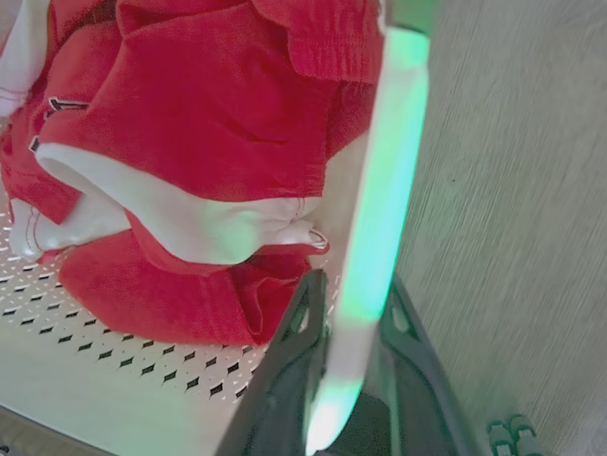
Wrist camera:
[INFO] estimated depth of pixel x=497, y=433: 15.4 in
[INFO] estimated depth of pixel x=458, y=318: 15.8 in
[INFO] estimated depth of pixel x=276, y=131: 6.6 in
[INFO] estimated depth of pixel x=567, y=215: 14.1 in
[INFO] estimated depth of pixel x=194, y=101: 6.4 in
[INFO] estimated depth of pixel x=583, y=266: 14.1 in
